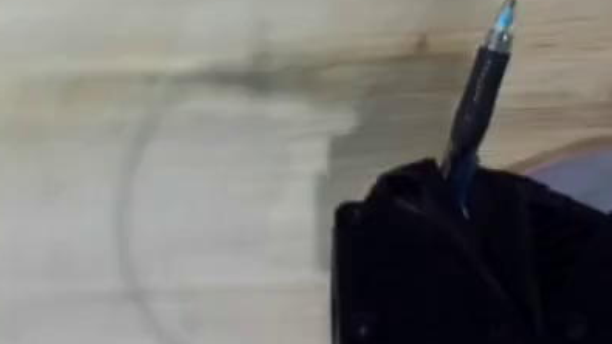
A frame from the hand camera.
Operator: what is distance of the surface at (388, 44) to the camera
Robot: around 36.5 cm
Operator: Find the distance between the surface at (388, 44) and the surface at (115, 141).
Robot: around 19.1 cm
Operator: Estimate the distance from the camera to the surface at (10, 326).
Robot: around 38.7 cm
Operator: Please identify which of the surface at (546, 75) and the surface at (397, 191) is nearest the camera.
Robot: the surface at (397, 191)
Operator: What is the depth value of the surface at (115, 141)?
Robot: around 37.6 cm
